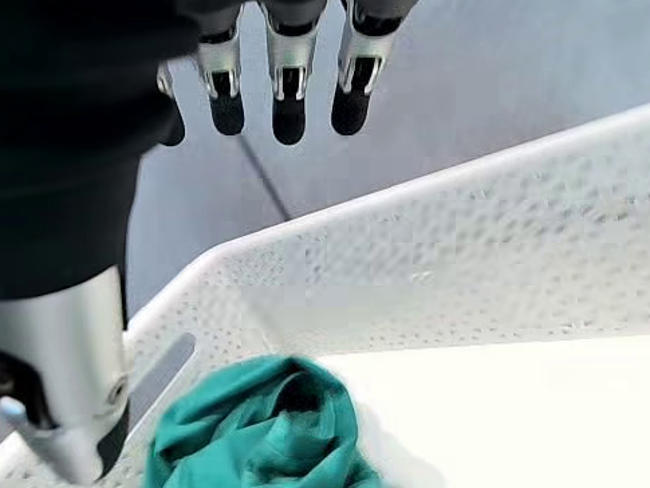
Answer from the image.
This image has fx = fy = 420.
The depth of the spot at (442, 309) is 26.2 centimetres.
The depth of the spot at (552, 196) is 21.1 centimetres.
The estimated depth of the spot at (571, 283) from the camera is 23.4 centimetres.
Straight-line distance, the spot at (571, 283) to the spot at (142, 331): 25.2 centimetres.
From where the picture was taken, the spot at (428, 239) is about 25.2 centimetres away.
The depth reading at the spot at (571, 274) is 23.0 centimetres.
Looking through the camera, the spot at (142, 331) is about 27.3 centimetres away.
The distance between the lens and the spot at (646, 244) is 20.6 centimetres.
